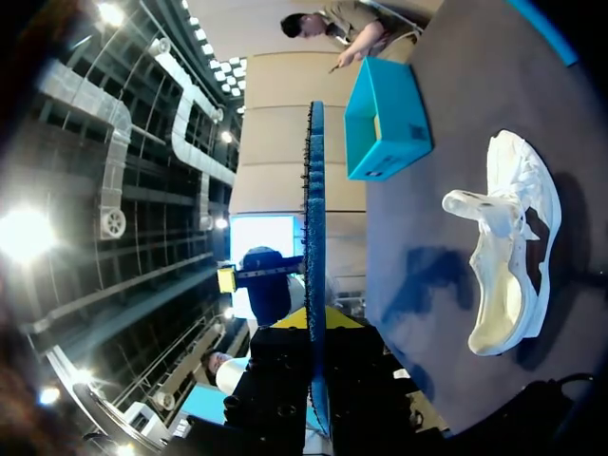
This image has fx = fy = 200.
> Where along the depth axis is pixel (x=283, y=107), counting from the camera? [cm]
Looks like 216.9 centimeters.
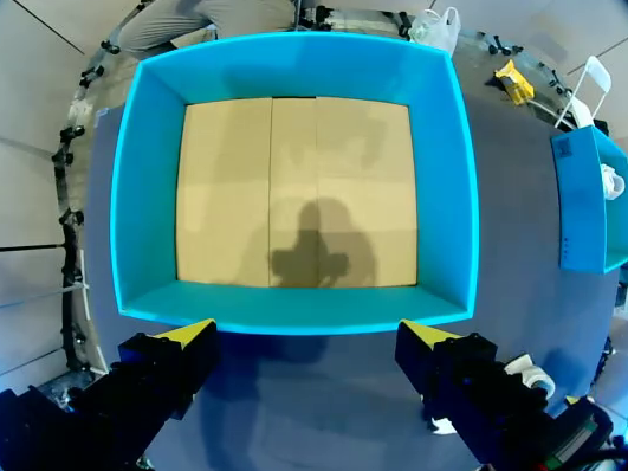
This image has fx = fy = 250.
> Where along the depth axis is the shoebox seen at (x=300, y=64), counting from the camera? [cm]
Looks like 25.1 centimeters.
